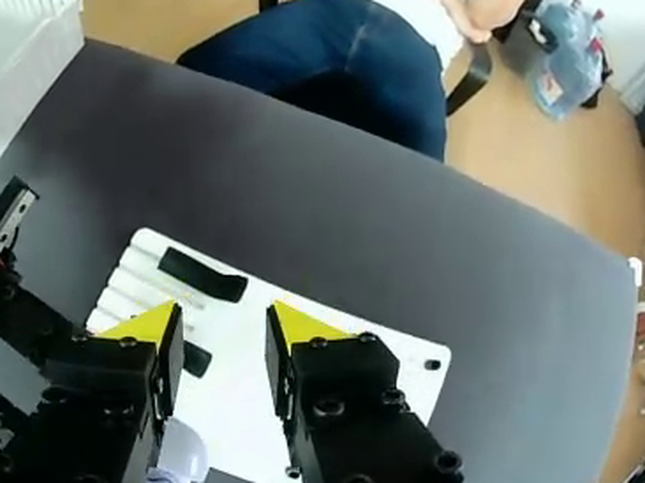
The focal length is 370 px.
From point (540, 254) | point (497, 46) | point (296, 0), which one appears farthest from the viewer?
point (497, 46)

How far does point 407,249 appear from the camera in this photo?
34.7 cm

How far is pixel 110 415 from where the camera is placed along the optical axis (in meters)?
0.065

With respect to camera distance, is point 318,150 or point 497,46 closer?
point 318,150

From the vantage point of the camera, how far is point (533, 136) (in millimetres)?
1548

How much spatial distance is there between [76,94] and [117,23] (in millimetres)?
1345

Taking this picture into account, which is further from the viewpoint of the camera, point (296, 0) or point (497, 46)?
point (497, 46)

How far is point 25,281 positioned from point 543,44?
2052mm

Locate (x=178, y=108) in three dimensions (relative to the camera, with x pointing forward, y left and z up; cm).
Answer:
(33.3, 14.0, 13.1)

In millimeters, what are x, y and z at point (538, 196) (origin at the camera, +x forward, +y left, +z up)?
(1449, -967, 144)

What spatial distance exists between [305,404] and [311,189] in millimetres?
278

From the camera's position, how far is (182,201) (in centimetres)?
30.7

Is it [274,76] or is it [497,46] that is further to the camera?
[497,46]

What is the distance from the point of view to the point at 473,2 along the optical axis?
70.5 cm

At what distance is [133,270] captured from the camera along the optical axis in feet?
0.895

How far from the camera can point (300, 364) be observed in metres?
0.083

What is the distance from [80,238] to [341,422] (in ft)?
0.967

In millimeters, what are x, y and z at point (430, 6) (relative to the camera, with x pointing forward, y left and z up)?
(711, -280, 513)

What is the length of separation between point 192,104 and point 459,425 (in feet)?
1.351

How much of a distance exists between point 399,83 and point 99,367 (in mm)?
768

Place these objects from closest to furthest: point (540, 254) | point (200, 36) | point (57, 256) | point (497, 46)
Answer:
1. point (57, 256)
2. point (540, 254)
3. point (200, 36)
4. point (497, 46)

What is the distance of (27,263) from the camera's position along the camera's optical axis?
0.254 m

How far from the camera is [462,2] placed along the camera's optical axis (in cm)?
72.3
